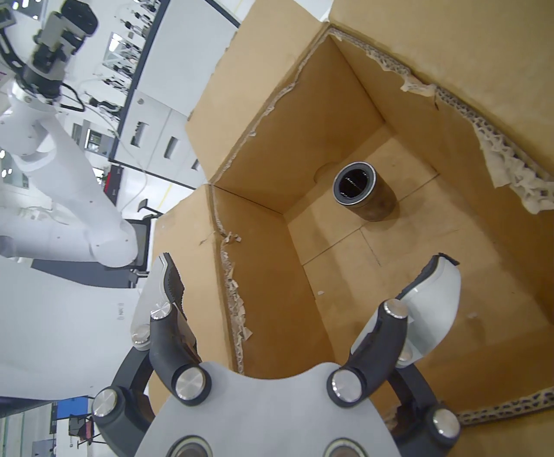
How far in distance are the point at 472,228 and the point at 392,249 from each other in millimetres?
78

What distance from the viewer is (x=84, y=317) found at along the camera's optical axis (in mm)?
358

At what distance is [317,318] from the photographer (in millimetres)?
296

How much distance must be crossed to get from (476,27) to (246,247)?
0.266m

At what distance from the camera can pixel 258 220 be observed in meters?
0.337

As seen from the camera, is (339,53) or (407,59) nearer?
(407,59)

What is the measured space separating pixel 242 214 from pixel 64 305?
355 mm

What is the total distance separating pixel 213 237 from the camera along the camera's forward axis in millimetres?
253

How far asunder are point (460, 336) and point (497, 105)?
0.206 meters

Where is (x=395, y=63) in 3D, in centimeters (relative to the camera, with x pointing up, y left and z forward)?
(11.2, -8.4, 13.9)

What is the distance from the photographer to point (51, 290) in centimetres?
35.3

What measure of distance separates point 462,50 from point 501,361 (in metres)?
0.239

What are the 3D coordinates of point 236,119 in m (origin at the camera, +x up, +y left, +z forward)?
(0.142, 0.050, 0.281)

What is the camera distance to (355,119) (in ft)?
0.942

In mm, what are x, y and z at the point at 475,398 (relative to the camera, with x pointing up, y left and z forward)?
(-156, -182, 174)

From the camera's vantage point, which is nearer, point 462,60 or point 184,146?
point 462,60

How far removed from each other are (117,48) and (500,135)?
18.179 feet

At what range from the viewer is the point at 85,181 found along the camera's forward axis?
1.483ft

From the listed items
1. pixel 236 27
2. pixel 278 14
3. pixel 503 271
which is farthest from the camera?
pixel 236 27

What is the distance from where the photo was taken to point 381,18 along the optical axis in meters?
0.136

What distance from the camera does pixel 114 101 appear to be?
12.196ft

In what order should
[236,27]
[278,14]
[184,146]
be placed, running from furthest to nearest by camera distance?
[184,146]
[236,27]
[278,14]
